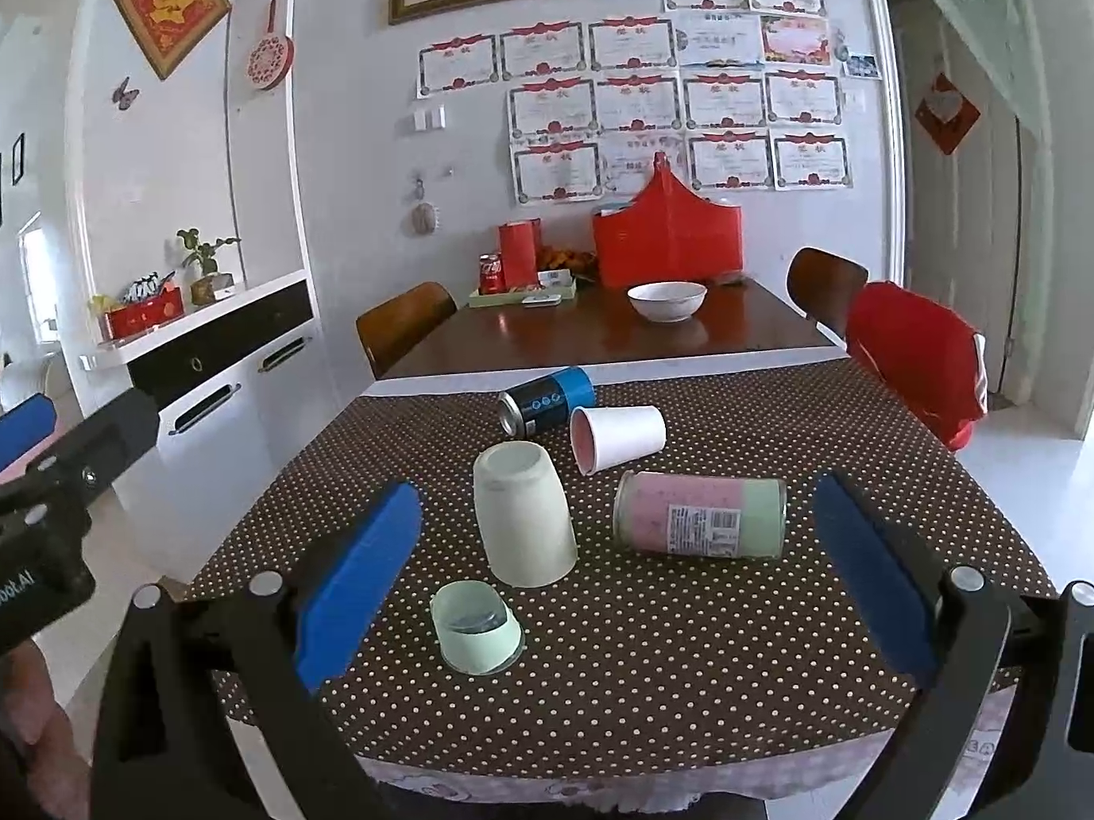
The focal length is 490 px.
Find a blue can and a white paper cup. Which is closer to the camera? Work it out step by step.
Blue can: at (547, 400), depth ≈ 59.9 cm
White paper cup: at (618, 436), depth ≈ 50.5 cm
Depths: 50.5 < 59.9
Closer to the camera: white paper cup
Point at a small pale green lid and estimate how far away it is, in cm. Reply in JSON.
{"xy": [477, 627], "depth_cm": 27.6}
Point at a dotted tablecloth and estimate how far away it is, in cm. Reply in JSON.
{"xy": [693, 629], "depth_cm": 31.2}
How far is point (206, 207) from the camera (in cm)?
133.6
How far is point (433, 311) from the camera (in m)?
1.295
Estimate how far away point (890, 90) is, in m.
1.368
